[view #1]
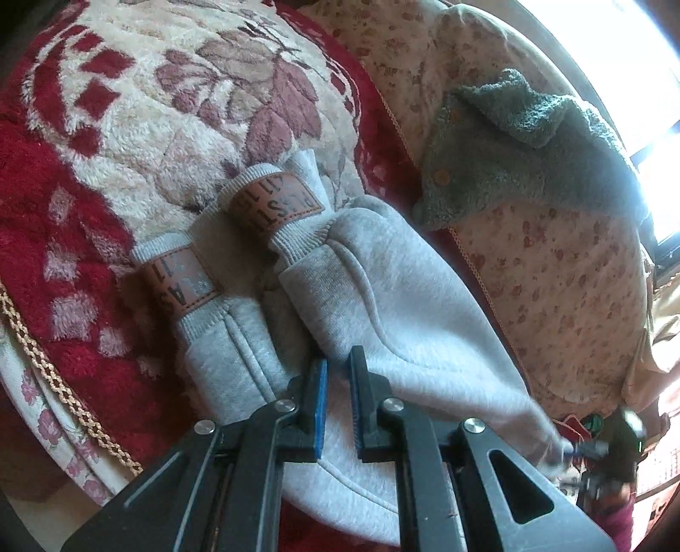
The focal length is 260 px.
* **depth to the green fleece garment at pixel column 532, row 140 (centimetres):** 31
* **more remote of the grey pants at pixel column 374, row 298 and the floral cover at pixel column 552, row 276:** floral cover
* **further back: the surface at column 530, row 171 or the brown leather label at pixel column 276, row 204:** surface at column 530, row 171
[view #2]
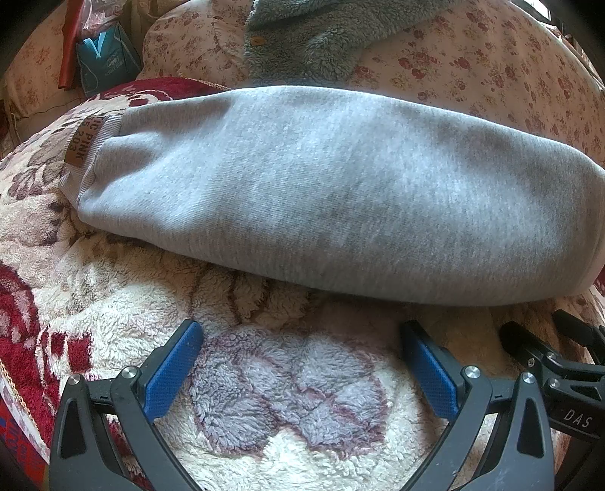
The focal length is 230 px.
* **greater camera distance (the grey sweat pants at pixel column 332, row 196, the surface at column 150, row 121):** surface at column 150, row 121
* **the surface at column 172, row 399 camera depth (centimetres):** 7
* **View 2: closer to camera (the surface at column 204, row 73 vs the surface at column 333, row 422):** surface at column 333, row 422
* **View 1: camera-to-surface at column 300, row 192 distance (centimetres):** 14
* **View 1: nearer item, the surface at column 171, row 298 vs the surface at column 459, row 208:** surface at column 171, row 298
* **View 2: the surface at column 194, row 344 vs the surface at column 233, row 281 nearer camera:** surface at column 194, row 344
